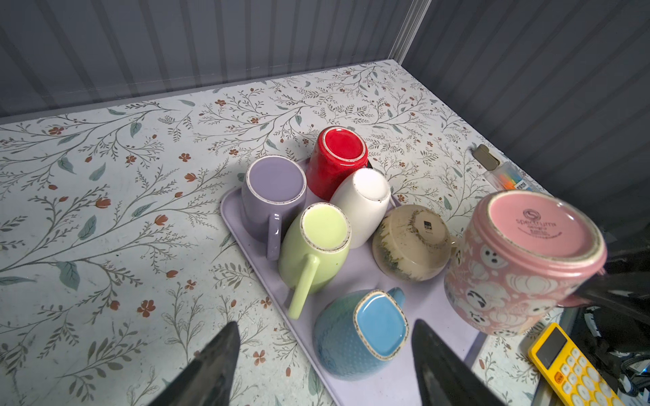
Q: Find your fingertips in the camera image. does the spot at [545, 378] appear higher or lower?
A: In the camera image, the spot at [545, 378] appears lower than the fingertips.
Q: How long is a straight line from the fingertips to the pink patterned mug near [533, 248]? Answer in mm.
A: Roughly 180 millimetres.
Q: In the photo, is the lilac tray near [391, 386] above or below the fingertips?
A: The lilac tray near [391, 386] appears below the fingertips in the photo.
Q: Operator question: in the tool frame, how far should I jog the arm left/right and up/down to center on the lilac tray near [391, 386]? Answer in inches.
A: It's 3.2 inches right and 8.6 inches down in the gripper's frame.
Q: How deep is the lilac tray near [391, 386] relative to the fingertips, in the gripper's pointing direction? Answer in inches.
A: Looks like 3.5 inches.
